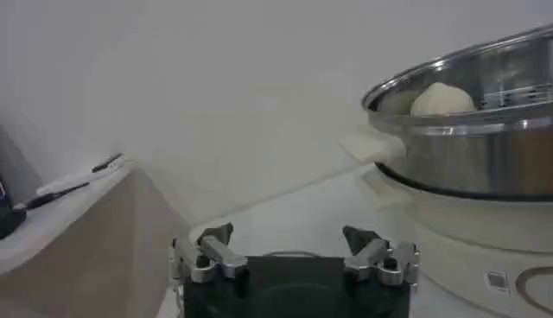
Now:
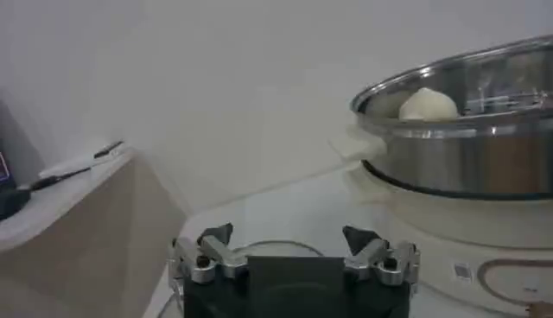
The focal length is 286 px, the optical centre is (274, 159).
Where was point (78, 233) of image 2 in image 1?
[79, 251]
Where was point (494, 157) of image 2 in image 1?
[535, 152]
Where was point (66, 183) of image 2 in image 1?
[63, 200]
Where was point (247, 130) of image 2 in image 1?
[250, 137]
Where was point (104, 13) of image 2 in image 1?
[99, 22]
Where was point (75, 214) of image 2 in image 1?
[76, 231]
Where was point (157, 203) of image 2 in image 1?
[160, 216]
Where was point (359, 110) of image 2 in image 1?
[369, 107]
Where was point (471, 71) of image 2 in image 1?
[487, 62]
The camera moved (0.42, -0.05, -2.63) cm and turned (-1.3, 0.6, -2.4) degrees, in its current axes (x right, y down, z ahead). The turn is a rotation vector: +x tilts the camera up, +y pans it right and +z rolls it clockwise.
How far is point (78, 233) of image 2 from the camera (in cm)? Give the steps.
In image 1: (79, 251)
Lens distortion: small
Corrected for the turn = (79, 251) rotated by (1.3, -0.6, 2.4) degrees = (72, 236)
Shift in x = 72 − 78 = -6 px, too small to triangulate
Depth by eye ≈ 74.6 cm
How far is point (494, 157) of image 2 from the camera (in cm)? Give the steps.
In image 1: (535, 152)
Lens distortion: small
Corrected for the turn = (535, 152) rotated by (1.3, -0.6, 2.4) degrees = (530, 156)
Shift in x = 530 − 494 = 36 px
Pixels from centre = 530 − 274 = 256 px
Depth = (focal length × move right − pixels from centre × move ahead) / shift = (286 × 0.42 − 256 × (-2.63)) / 36 = (120.12 − (-673.28)) / 36 = 793.4 / 36 = 22.0 cm
